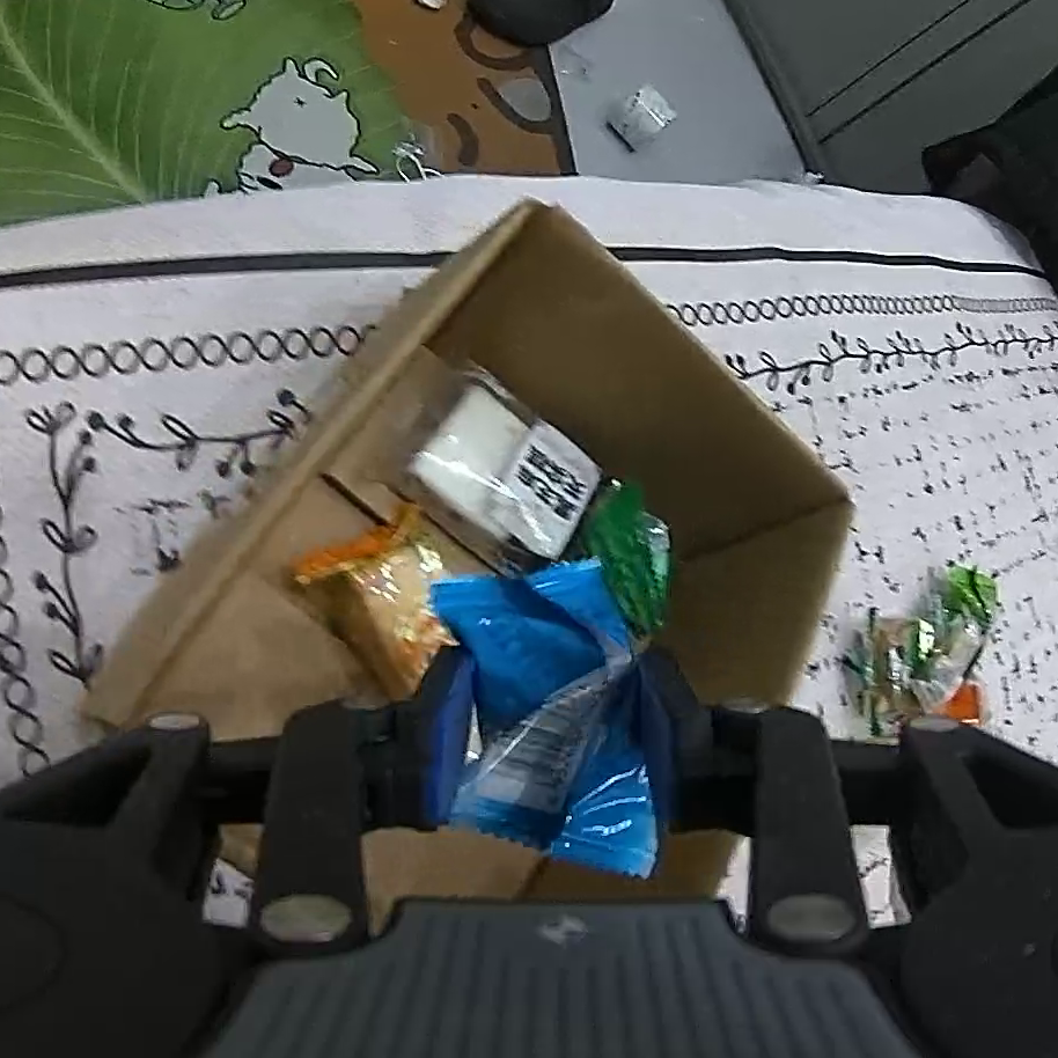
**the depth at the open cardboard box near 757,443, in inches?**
Approximately 11.5 in

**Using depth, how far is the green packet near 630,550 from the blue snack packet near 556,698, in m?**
Approximately 0.153 m

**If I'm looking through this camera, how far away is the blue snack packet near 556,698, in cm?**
Approximately 14.7 cm

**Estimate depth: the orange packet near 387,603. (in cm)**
Approximately 26.3 cm

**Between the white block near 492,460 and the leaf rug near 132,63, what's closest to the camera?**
The white block

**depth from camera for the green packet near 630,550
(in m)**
Approximately 0.297 m

